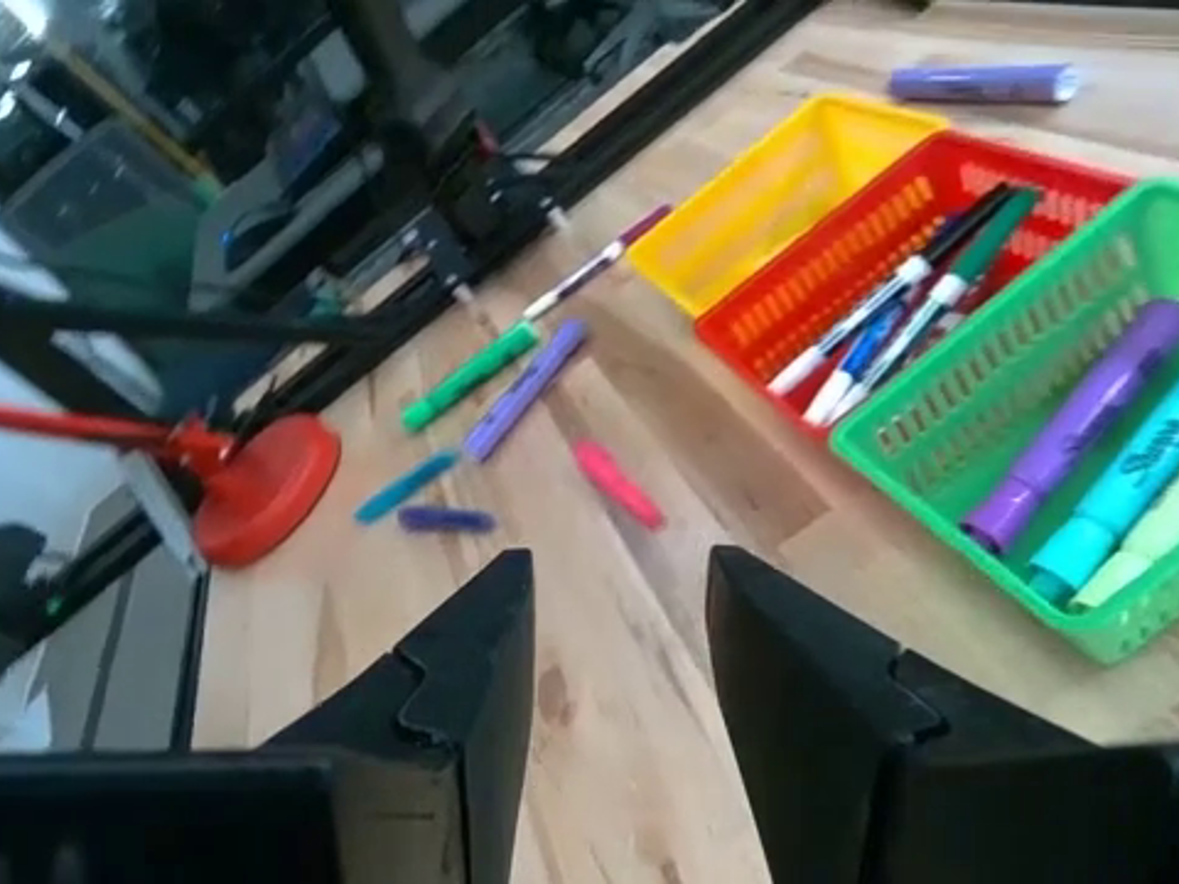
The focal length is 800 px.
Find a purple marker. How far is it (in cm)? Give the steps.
Position in the image: (519, 396)
Edges: (469, 456), (581, 320)
Size in pixels = sqrt((581 - 469)**2 + (456 - 320)**2) = 176 px
Physical size ~ 12.4 cm
Distance = focal length * physical size / size in pixels = 800 * 12.4 / 176 = 56.4 cm
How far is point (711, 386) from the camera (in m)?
0.447
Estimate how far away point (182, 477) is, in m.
0.709
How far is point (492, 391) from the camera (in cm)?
58.3
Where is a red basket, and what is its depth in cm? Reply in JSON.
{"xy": [797, 295], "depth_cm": 39.4}
